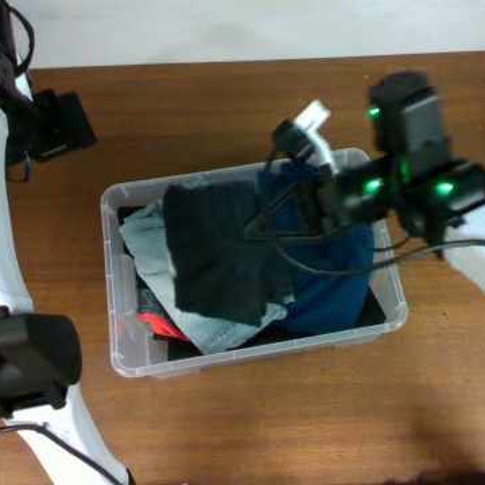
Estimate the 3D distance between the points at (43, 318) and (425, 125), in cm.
36.9
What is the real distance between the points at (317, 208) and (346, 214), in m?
0.04
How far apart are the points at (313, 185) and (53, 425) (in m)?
0.33
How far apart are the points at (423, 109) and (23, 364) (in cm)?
40.0
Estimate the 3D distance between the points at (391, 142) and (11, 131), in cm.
36.9
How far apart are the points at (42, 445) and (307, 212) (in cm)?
33.6
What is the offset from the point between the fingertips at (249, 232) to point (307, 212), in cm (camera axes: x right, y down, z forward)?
5.9, -2.0, -1.0
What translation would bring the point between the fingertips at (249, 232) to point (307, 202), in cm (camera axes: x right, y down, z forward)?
5.9, -3.0, -0.9
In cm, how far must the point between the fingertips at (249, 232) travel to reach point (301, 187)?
7.0
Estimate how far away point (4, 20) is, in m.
0.59
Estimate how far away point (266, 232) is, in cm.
62.1
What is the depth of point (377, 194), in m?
0.61
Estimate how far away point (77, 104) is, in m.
0.71
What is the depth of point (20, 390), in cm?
52.5
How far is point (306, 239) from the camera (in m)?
0.61
